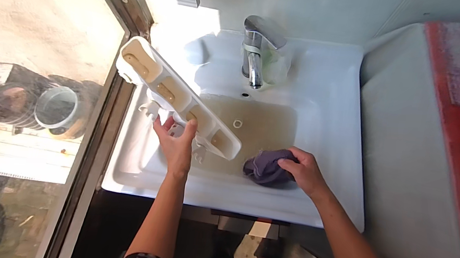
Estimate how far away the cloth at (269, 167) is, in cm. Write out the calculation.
Edge pixels: (243, 167), (299, 162)
Real span ≈ 13.6 cm
Span in pixels = √((299 − 243)² + (167 − 162)²) = 56 px
Focal length ≈ 220 px
Depth = focal length × real span ÷ span in pixels = 220 × 13.6 ÷ 56 = 53.4 cm
